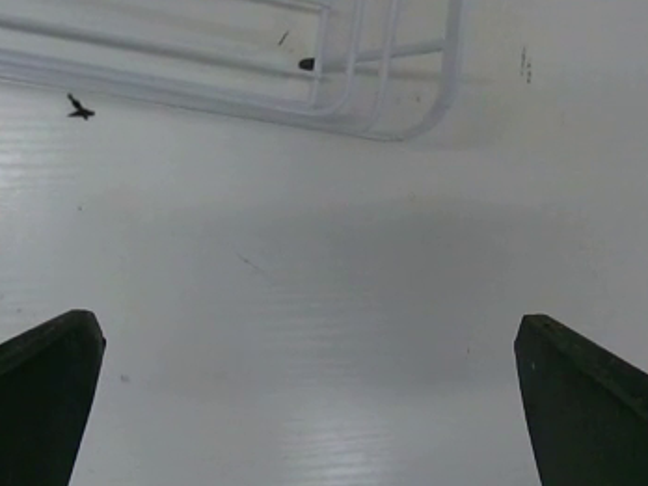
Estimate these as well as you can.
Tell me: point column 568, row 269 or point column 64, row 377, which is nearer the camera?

point column 64, row 377

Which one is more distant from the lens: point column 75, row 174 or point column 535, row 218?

point column 535, row 218

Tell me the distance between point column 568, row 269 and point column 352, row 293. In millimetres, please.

113mm

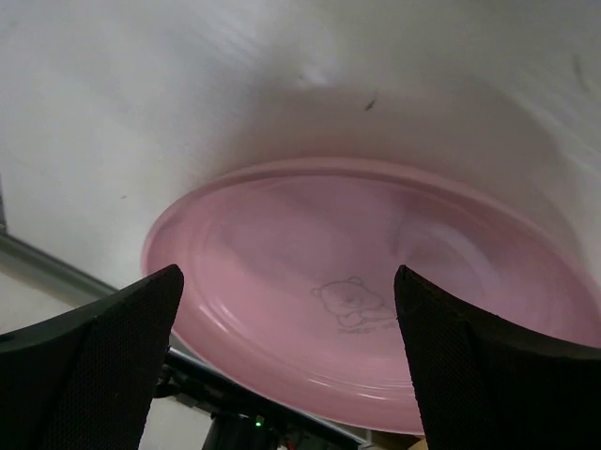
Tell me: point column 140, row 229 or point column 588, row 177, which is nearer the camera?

point column 588, row 177

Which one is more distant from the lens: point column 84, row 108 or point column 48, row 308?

point column 48, row 308

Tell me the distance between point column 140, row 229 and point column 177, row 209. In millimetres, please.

45mm

